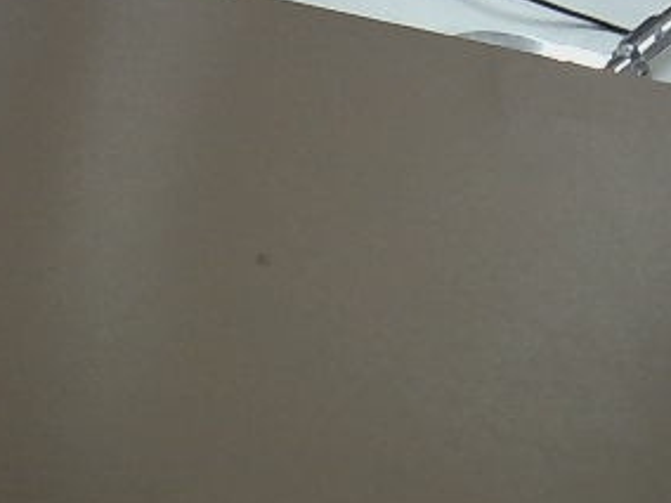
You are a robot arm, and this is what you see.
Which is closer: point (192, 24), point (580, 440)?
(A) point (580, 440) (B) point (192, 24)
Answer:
(A) point (580, 440)
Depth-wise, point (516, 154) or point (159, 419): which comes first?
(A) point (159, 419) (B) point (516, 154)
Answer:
(A) point (159, 419)
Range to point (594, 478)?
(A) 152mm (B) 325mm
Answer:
(B) 325mm
